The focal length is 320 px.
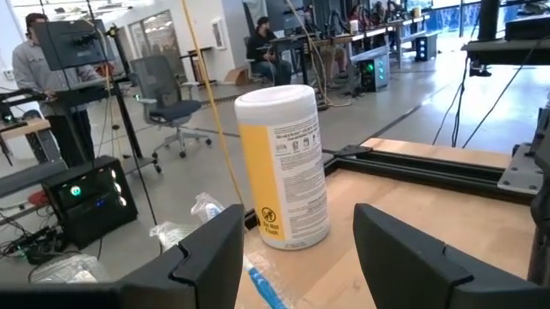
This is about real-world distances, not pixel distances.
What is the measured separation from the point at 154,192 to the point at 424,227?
2.631 m

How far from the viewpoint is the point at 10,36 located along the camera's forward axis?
10.975 feet

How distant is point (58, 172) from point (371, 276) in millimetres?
2545

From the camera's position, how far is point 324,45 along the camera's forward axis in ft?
14.732

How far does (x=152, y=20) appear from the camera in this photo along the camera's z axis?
548.2cm

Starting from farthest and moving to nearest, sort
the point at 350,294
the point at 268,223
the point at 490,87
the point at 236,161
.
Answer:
1. the point at 490,87
2. the point at 236,161
3. the point at 268,223
4. the point at 350,294

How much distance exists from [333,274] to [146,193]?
268.3 centimetres

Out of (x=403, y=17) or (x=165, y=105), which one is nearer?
(x=165, y=105)

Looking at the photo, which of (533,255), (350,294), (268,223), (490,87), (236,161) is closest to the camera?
(533,255)

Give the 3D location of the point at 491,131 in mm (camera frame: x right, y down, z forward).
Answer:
(1848, -196, 2791)

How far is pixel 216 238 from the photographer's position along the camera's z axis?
7.8 centimetres

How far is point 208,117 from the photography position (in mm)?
4748

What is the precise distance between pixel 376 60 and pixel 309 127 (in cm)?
455.4

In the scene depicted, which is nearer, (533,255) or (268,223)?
(533,255)

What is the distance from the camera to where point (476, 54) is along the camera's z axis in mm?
1017

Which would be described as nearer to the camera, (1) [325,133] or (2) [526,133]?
(2) [526,133]

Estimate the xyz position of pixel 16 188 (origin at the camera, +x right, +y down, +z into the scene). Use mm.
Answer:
(-1647, 217, 2000)

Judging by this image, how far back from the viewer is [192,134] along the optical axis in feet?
12.558

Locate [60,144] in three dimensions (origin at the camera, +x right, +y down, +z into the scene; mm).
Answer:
(-1690, -78, 2492)

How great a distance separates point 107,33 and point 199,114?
2.337m

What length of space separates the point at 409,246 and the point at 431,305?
0.043ft

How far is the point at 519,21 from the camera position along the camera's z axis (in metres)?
0.905

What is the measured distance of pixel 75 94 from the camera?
2.533 m
